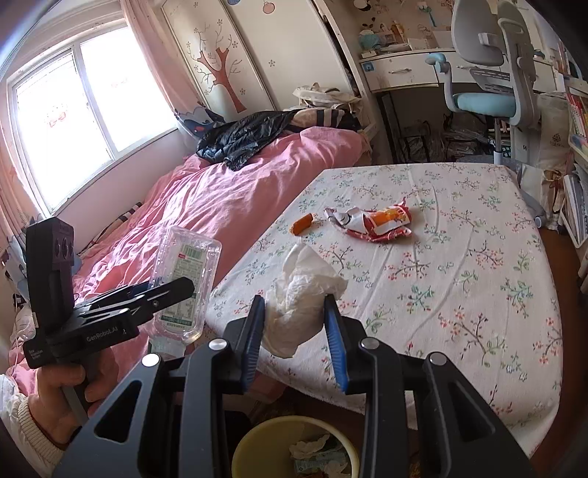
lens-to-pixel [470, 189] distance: 31.3cm.
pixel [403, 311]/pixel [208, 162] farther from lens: Pixel [208, 162].
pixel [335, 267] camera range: 31.0cm.
